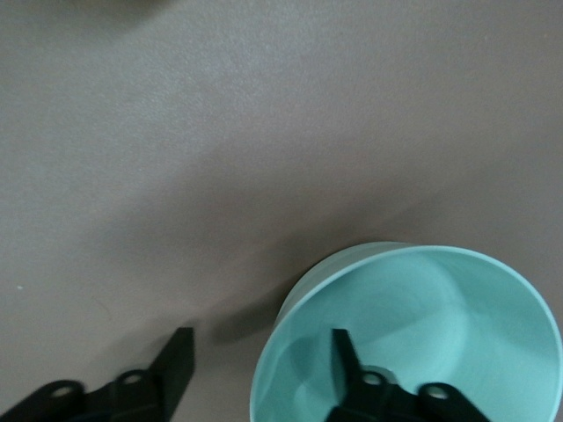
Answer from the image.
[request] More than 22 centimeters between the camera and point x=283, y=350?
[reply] nope
